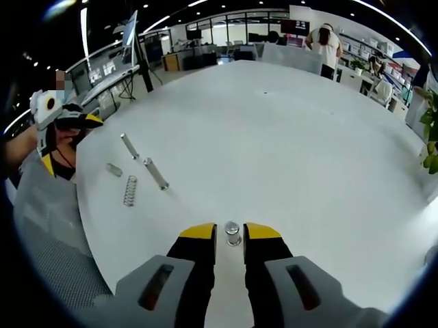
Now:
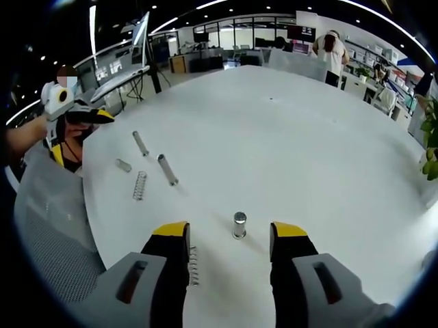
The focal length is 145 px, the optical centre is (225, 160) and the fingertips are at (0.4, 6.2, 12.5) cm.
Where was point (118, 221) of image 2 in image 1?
[111, 228]
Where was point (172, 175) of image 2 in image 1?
[161, 179]
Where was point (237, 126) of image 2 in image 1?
[230, 123]
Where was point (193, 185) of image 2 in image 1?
[184, 188]
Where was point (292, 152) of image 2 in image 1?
[289, 148]
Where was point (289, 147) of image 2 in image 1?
[286, 142]
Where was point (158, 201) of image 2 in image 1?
[149, 207]
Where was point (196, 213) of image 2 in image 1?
[187, 217]
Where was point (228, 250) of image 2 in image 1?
[222, 255]
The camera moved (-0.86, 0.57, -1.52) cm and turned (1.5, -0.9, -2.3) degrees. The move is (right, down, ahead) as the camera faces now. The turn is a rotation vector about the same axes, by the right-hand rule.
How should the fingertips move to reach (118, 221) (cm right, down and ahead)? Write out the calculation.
In image 1: (111, 228)
Lens distortion: too large to triangulate
Depth ≈ 17.3 cm
Right of the camera ≈ -17.5 cm
Down from the camera ≈ 9.9 cm
Offset = (right, down, depth) - fingertips = (-17.5, 9.9, 17.3) - (0.4, 6.2, 12.5) = (-17.9, 3.7, 4.8) cm
Between the fingers? no
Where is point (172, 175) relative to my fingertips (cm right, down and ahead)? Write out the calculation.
In image 1: (161, 179)
Lens distortion: small
With the camera's turn undone = (161, 179) rotated by (-1.5, 0.9, 2.3) degrees = (163, 180)
Shift in x = 163 - 172 = -9 px, too small to triangulate
Depth ≈ 21.0 cm
Right of the camera ≈ -8.1 cm
Down from the camera ≈ 2.3 cm
Offset = (right, down, depth) - fingertips = (-8.1, 2.3, 21.0) - (0.4, 6.2, 12.5) = (-8.5, -3.9, 8.5) cm
Between the fingers? no
